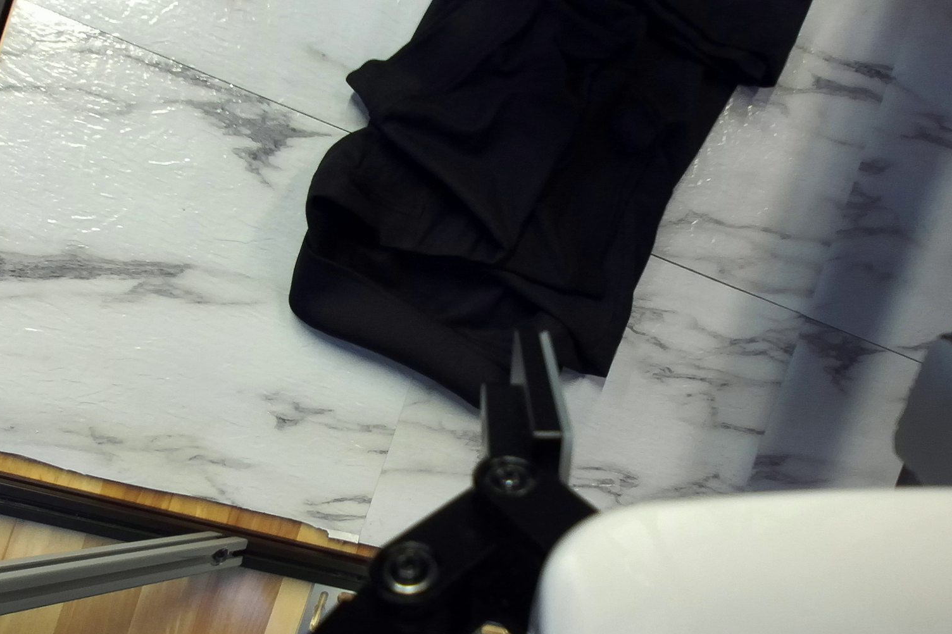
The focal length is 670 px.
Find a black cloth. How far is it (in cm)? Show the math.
Location: (543, 103)
Opposite edges: (360, 67), (662, 212)
Size in pixels = √((662 − 360)² + (212 − 67)²) = 335 px
True size ≈ 24.1 cm
Depth = focal length × true size / size in pixels = 670 × 24.1 / 335 = 48.2 cm
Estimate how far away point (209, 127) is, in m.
0.431
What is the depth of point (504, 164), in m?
0.456
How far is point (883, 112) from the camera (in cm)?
56.4
